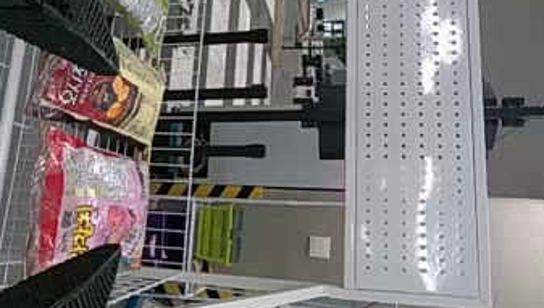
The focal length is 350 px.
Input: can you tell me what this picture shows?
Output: it's a sideways view of snack bags in a white wire rack on the left, with dark gripper fingers at the edge, a white perforated metal panel on the right, and a green crate and yellow-and-black striped bars in the background.
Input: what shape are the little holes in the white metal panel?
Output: the holes look small and round.
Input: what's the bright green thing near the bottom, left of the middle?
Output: it looks like a green plastic crate.
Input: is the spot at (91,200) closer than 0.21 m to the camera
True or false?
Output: False.
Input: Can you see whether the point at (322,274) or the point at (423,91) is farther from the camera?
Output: It would be the point at (322,274).
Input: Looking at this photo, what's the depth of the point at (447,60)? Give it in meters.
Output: It's roughly 0.60 m from the lens.
